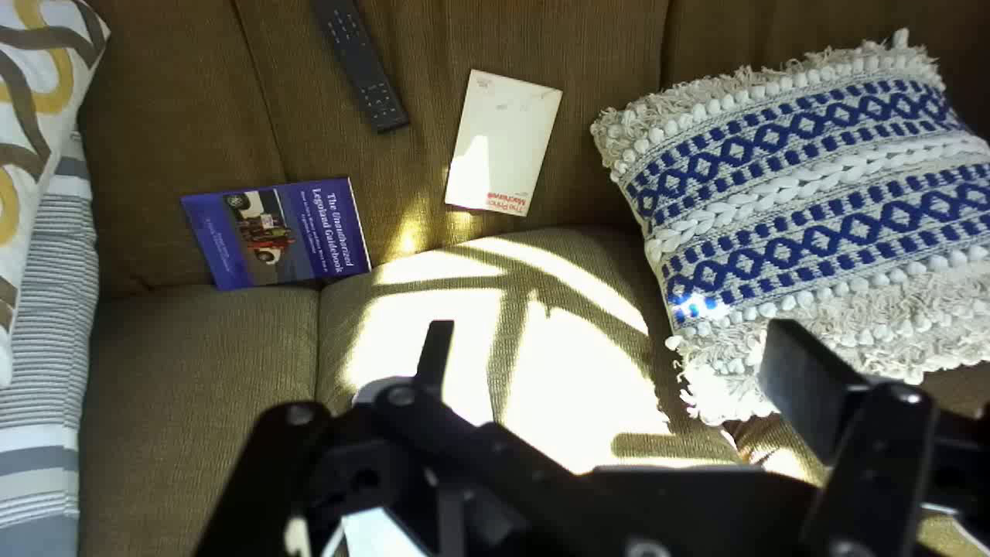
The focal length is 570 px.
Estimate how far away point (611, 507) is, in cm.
7.6
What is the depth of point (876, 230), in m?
0.629
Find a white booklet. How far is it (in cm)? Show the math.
Position in the image: (510, 105)
Endpoints: (486, 209), (516, 79)
Apparent span = √((516 - 486)² + (209 - 79)²) = 133 px
Actual span ≈ 18.6 cm
Depth = focal length × actual span / apparent span = 570 × 18.6 / 133 = 79.7 cm
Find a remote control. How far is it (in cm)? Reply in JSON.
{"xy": [383, 103], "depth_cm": 73.2}
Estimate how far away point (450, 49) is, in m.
0.711
